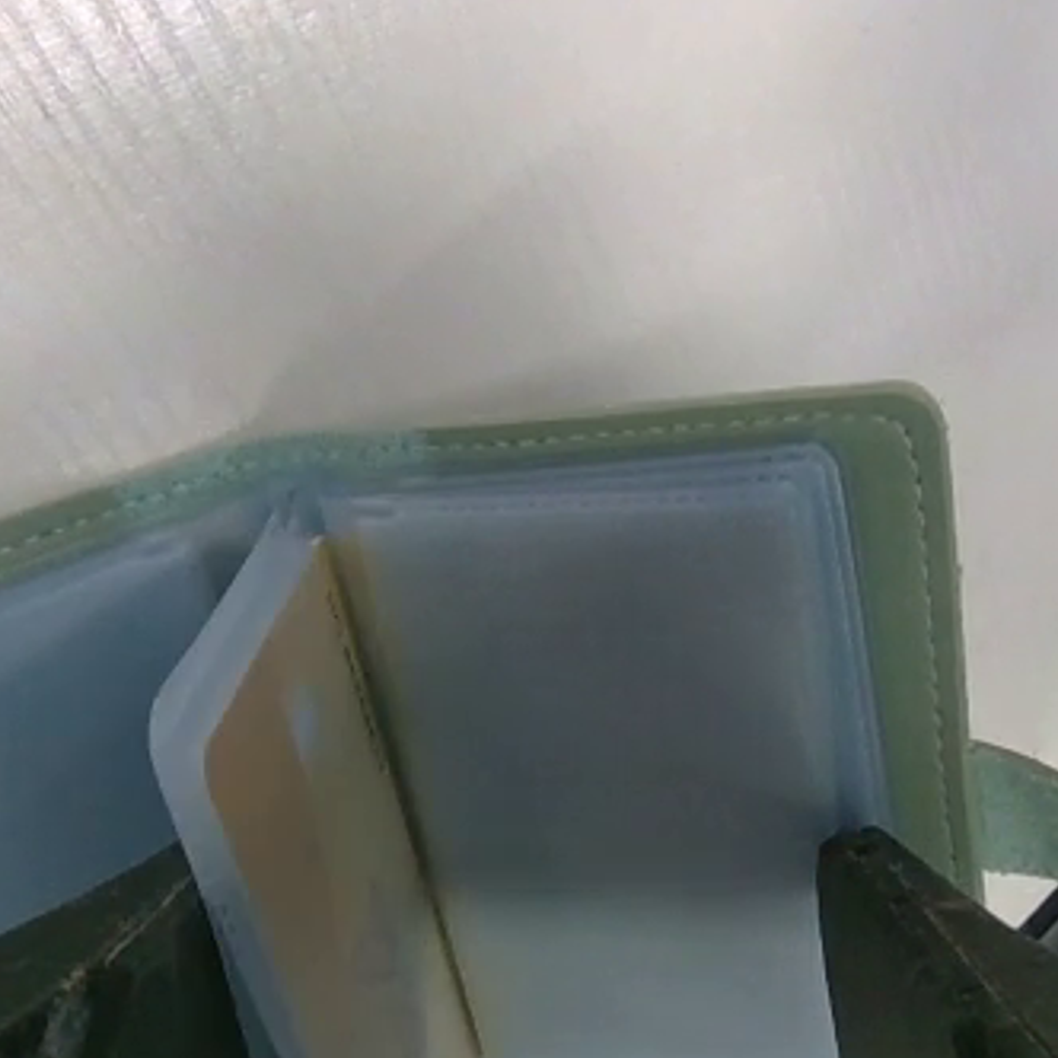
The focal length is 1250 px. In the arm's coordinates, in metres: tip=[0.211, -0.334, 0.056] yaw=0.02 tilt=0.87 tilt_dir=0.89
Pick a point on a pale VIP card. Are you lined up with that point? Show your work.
Pale VIP card: pixel (301, 788)
Where the gripper would land if it went straight down: (571, 850)
Offset right in the picture ~ -0.035 m
Offset up in the picture ~ 0.017 m
Picture right, in the arm's axes = (cos(yaw), sin(yaw)) = (cos(0.02), sin(0.02)) = (1.000, 0.020)
Picture up, in the arm's axes = (-sin(yaw), cos(yaw)) = (-0.020, 1.000)
Move = offset right * picture right + offset up * picture up = -0.035 * (1.000, 0.020) + 0.017 * (-0.020, 1.000) = (-0.035, 0.016) m
New position = tip + move = (0.211, -0.334) + (-0.035, 0.016) = (0.176, -0.318) m
Distance to move = sqrt((-0.035)**2 + 0.016**2) = 0.038 m
Lined up (within 0.02 m)? 0.038 >= 0.02, so no
